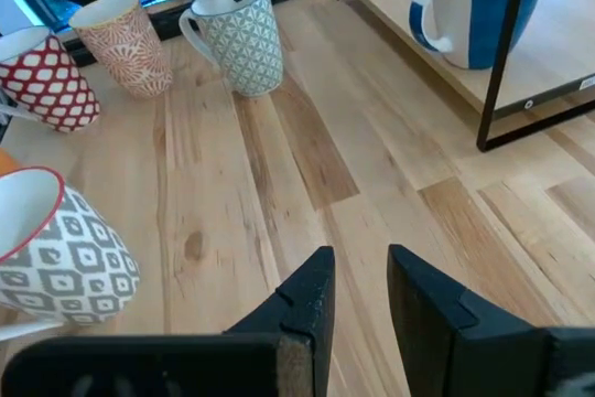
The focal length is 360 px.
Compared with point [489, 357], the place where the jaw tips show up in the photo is higher.
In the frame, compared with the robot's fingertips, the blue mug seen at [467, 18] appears higher.
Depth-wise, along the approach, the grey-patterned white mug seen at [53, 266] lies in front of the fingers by 9.4cm.
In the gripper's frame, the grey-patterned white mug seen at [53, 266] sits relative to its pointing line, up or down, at 6.0cm down.
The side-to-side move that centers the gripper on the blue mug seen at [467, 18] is 9.8cm to the right.
